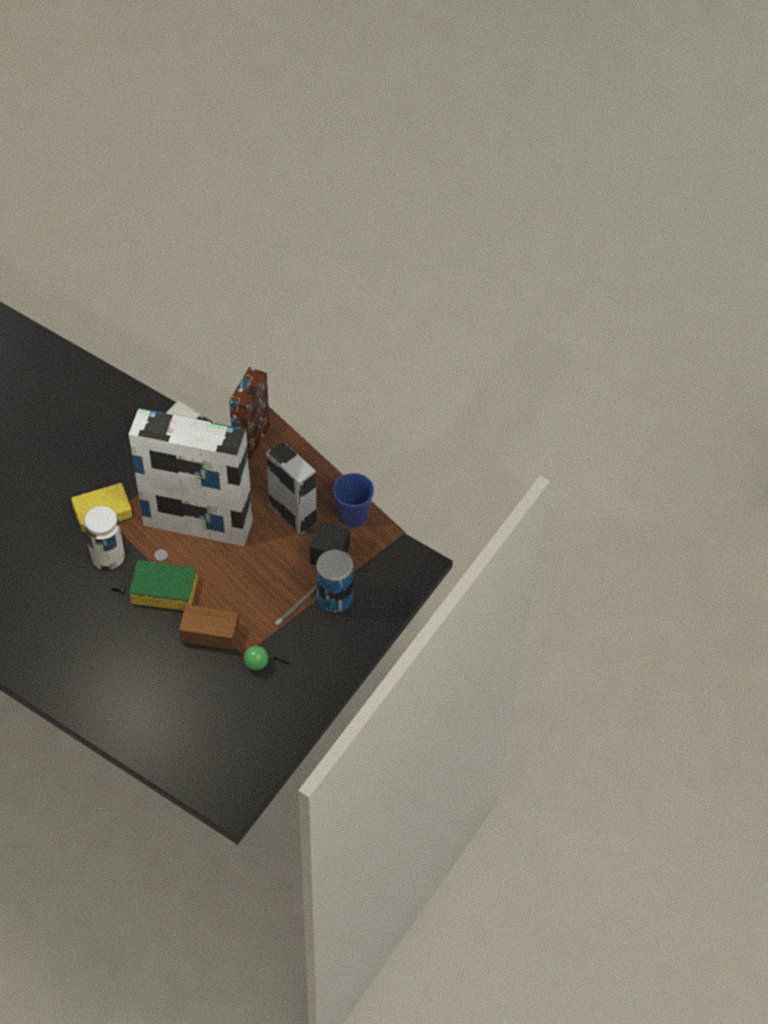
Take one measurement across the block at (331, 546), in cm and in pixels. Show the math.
Actual span: about 6.9 cm
Edges: (311, 541), (347, 550)
Span in the image = sqrt((347 - 311)^2 + (550 - 541)^2) = 37 px
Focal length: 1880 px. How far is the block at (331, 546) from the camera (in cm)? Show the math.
Distance = focal length * actual span / span in the image = 1880 * 6.9 / 37 = 350.6 cm
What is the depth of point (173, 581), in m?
3.47
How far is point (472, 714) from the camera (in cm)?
357.5
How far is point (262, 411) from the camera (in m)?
3.64
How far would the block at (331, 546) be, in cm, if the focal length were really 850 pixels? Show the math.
Distance = focal length * actual span / span in the image = 850 * 6.9 / 37 = 158.5 cm
